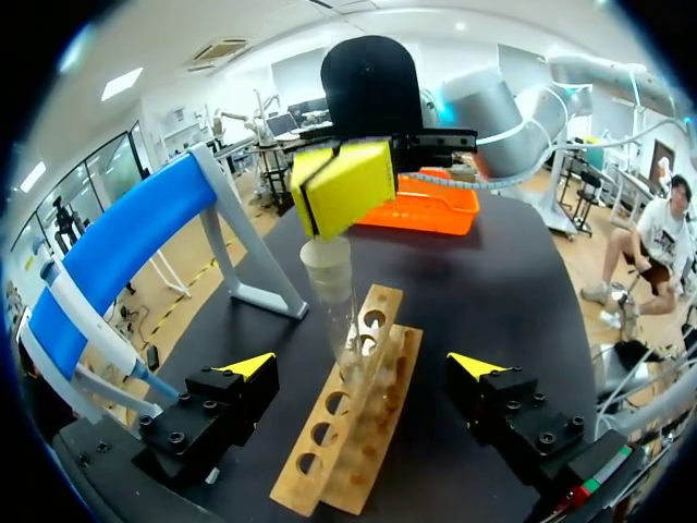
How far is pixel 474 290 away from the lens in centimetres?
34.3

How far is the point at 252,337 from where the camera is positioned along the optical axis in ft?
1.053

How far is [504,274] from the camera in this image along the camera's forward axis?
358 mm

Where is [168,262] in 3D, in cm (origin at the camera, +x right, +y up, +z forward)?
(-219.0, 12.1, 197.9)

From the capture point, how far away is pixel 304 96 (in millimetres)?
4371

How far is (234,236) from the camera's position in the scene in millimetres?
2082

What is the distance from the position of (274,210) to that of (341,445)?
2514mm

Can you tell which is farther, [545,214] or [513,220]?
[545,214]

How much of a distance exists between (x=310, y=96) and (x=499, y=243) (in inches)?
233.49

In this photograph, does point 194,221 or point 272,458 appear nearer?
point 272,458

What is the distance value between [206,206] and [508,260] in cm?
48.8

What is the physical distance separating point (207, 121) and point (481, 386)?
5304 mm

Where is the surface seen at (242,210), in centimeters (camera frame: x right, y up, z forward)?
(-13.9, 7.3, 24.2)

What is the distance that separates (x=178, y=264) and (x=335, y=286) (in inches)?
103.55

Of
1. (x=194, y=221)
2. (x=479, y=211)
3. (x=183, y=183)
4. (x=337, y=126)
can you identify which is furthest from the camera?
(x=194, y=221)

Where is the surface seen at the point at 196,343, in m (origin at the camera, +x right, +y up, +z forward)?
(-0.281, -0.123, 0.313)

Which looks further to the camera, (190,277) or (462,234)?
(190,277)

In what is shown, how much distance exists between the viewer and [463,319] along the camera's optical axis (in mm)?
306

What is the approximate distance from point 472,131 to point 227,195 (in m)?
0.246

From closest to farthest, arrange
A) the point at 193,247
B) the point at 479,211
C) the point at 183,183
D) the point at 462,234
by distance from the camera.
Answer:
the point at 183,183, the point at 462,234, the point at 479,211, the point at 193,247

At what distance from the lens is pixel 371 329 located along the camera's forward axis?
21.6cm

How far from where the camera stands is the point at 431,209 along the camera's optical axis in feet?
1.370

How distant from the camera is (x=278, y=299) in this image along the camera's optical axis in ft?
1.168
